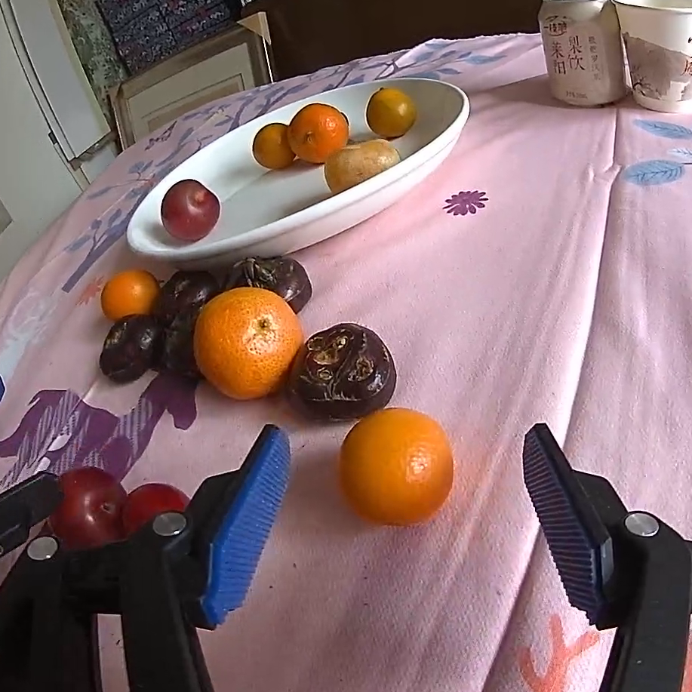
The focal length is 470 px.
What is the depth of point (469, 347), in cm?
18.5
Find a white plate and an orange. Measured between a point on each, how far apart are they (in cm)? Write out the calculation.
White plate: at (285, 201), depth ≈ 30.1 cm
Orange: at (395, 462), depth ≈ 12.6 cm
Offset in the image plane ≈ 14.3 cm
Depth offset = 30.1 − 12.6 = 17.5 cm
Straight-line distance = √(offset in the image plane² + depth offset²) = √(14.3² + 17.5²) = 22.6 cm
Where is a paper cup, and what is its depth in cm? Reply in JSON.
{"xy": [662, 27], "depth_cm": 23.2}
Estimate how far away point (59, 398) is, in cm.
23.4
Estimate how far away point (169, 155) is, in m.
0.518
